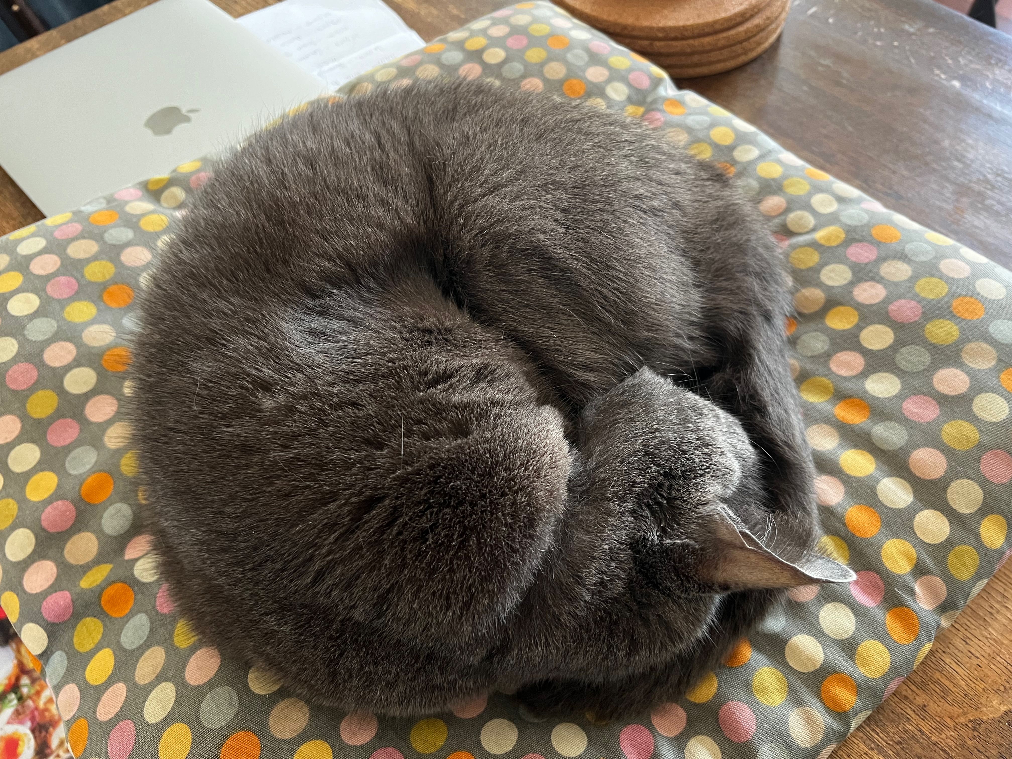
The curled-up cat located at (471, 406) width (millimetres)? Reply in plain English. -> 350 mm wide.
what is distance of the curled-up cat located at (471, 406) to the camera
Give it in millimetres. Reply in plain English. -> It's 486 mm away.
